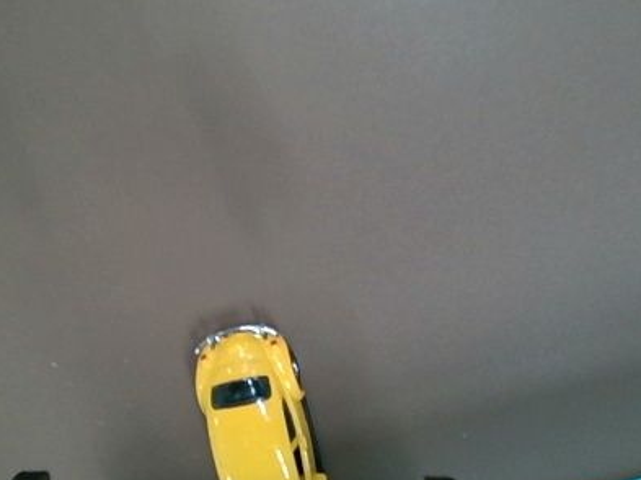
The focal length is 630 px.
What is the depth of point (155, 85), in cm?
27.9
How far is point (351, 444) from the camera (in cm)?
29.8
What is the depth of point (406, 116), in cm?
27.1
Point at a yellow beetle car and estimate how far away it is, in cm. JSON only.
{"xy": [250, 389], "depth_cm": 26.6}
